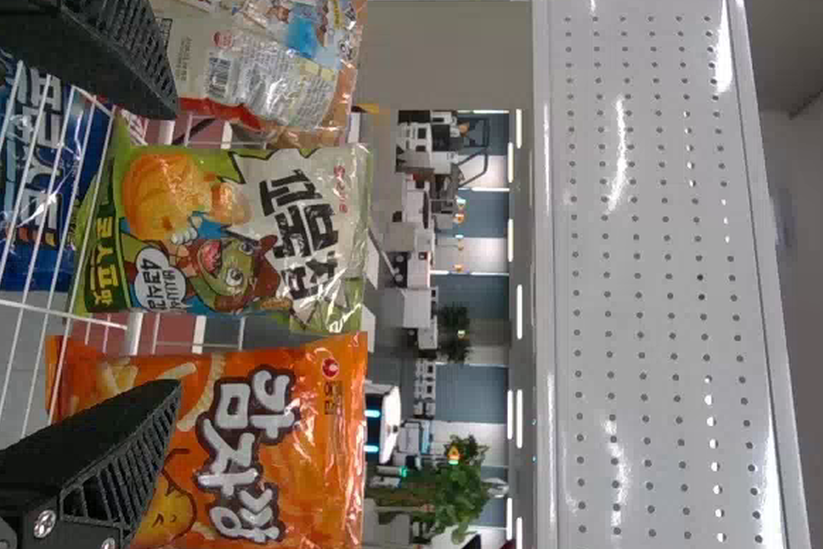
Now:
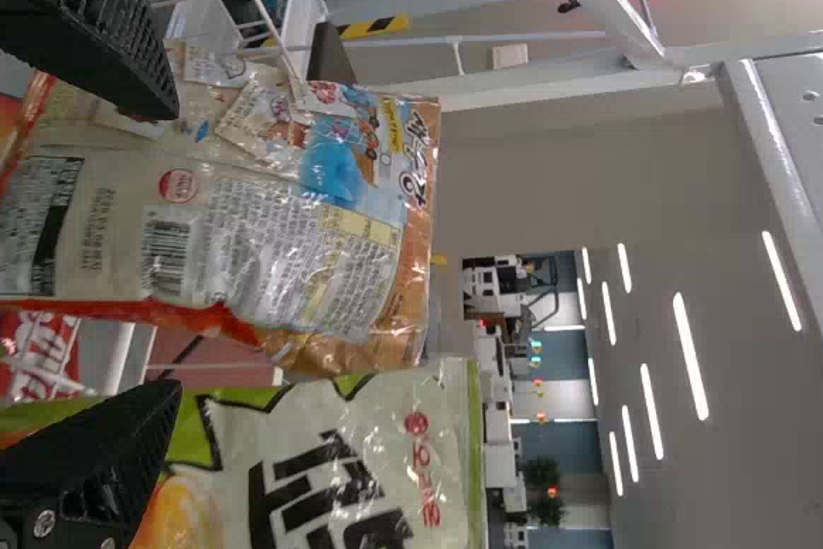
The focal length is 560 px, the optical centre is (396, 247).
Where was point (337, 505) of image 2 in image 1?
[300, 198]
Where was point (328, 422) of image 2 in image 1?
[297, 166]
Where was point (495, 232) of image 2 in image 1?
[428, 90]
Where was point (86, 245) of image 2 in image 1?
[178, 67]
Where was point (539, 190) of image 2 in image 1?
[470, 53]
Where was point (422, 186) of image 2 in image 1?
[350, 49]
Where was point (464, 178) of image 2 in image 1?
[403, 35]
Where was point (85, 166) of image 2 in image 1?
[173, 24]
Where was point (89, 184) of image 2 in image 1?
[177, 34]
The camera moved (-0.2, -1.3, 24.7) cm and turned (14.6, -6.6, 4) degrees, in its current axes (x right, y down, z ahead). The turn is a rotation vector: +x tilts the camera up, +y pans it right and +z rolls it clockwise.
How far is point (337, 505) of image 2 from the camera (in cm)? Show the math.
Same point in image 1: (300, 198)
Lens distortion: small
With the camera's turn undone = (300, 198) rotated by (-14.6, 6.6, -4) degrees = (367, 346)
Disparity in y = 346 - 505 = -159 px
Pixels from centre = 346 - 247 = 99 px
Depth = (focal length × move down - pixels from centre × move ahead) / disparity = (560 × (-1.3) - 99 × 24.7) / (-159) = (-728 - 2445.3) / (-159) = -3173.3 / (-159) = 20.0 cm
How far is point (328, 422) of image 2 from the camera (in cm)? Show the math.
Same point in image 1: (297, 166)
Lens distortion: small
With the camera's turn undone = (297, 166) rotated by (-14.6, 6.6, -4) degrees = (363, 314)
Disparity in y = 314 - 422 = -108 px
Pixels from centre = 314 - 247 = 67 px
Depth = (focal length × move down - pixels from centre × move ahead) / disparity = (560 × (-1.3) - 67 × 24.7) / (-108) = (-728 - 1654.9) / (-108) = -2382.9 / (-108) = 22.1 cm
